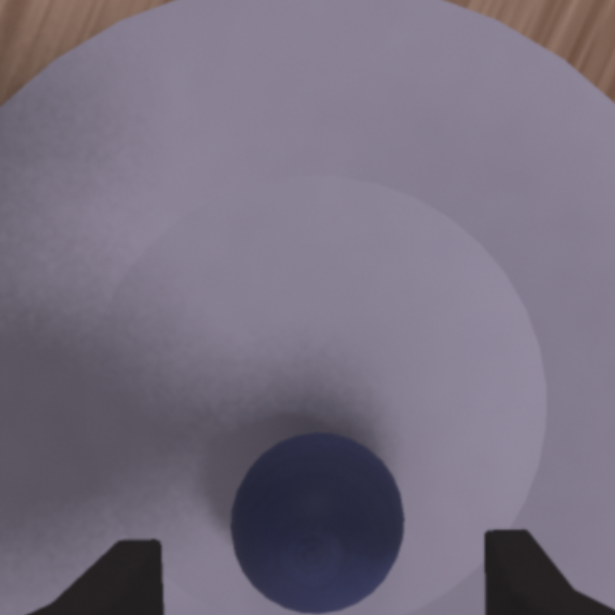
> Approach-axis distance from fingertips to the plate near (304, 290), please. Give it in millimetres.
About 62 millimetres, forward only.
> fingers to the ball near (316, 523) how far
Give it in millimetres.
22 millimetres away.
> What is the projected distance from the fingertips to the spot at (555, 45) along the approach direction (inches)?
About 2.6 inches.
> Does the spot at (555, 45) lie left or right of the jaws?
My answer: right.
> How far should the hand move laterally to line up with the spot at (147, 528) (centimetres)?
Close to 5.3 centimetres left.
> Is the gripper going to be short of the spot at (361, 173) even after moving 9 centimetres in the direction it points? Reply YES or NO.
NO.
